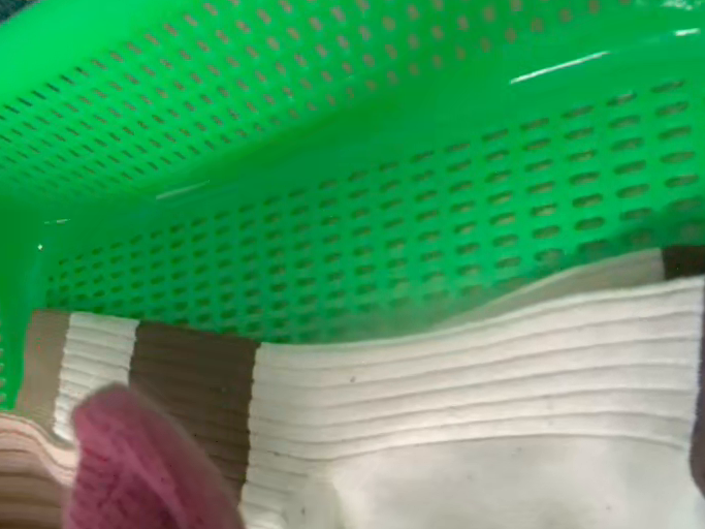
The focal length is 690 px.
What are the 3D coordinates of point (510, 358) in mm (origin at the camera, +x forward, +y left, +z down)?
(238, -46, 29)

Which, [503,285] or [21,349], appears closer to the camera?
[503,285]

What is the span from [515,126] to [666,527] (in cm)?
12.5

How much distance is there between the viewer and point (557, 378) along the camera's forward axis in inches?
9.14

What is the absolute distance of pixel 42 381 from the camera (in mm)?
315

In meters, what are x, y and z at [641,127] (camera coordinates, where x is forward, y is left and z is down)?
(0.252, -0.082, -0.036)

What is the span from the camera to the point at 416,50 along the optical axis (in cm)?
25.1

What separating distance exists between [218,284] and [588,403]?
0.146 metres

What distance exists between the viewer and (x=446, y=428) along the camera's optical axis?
0.243 m

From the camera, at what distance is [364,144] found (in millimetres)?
282

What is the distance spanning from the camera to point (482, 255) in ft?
0.857

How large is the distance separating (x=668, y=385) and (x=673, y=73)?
0.088m

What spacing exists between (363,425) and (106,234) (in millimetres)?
155

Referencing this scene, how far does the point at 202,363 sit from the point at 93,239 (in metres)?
0.091

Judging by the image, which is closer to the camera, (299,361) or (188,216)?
(299,361)

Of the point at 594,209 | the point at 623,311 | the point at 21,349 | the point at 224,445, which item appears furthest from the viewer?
the point at 21,349

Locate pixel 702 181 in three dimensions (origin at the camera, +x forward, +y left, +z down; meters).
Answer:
(0.243, -0.096, -0.020)

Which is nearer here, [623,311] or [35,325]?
[623,311]

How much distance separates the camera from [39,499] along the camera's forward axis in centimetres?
18.4

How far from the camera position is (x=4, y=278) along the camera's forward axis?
33.0 cm

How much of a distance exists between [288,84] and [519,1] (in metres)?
0.073

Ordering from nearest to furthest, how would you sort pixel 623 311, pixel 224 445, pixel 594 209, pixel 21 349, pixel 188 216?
pixel 623 311 < pixel 594 209 < pixel 224 445 < pixel 188 216 < pixel 21 349

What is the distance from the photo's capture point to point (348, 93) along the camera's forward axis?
0.268 m
